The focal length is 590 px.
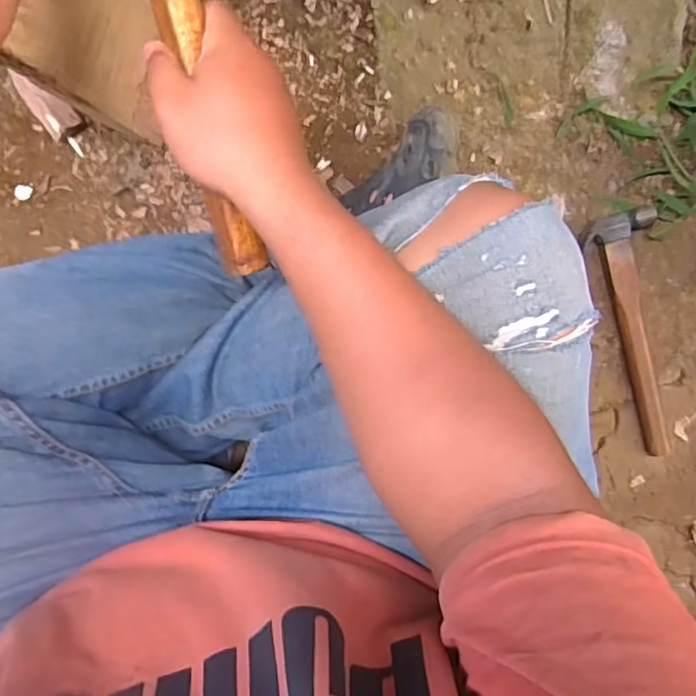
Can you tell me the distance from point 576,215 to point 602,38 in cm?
18.2

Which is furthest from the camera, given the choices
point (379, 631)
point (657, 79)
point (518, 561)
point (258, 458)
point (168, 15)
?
point (657, 79)

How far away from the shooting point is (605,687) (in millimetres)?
220

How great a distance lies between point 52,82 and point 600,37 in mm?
519

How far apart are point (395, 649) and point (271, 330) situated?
0.833ft

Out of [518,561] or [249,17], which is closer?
[518,561]

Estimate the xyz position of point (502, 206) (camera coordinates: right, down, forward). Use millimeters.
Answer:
(108, -98, 398)

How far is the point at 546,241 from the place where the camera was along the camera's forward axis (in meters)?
0.392

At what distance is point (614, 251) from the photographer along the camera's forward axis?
60.7 cm

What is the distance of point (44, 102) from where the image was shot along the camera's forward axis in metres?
0.662

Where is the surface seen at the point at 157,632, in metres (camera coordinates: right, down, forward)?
(-0.104, 0.157, 0.336)

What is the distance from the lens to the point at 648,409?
63.8 cm

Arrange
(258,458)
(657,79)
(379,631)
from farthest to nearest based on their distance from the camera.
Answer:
(657,79)
(258,458)
(379,631)

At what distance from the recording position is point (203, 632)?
0.328m

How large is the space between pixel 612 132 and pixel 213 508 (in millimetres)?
547

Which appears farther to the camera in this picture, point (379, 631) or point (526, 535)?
point (379, 631)

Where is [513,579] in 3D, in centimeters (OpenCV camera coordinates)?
(8.0, 10.9, 27.4)

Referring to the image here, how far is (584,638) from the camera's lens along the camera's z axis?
0.240 meters

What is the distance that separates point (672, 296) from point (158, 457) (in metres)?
0.557

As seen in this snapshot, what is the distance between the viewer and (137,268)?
564 millimetres

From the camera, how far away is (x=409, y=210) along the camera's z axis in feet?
1.381

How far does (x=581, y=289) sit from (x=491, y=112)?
12.08 inches
